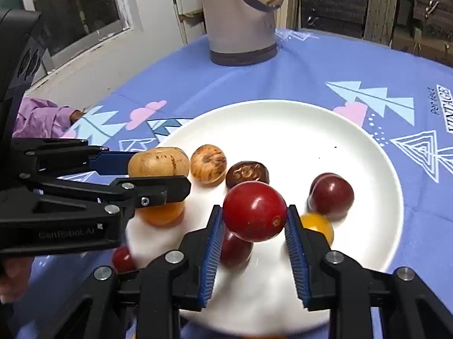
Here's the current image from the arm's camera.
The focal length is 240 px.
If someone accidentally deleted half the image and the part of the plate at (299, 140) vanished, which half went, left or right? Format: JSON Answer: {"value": "right"}
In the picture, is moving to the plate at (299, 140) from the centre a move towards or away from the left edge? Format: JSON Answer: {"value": "away from"}
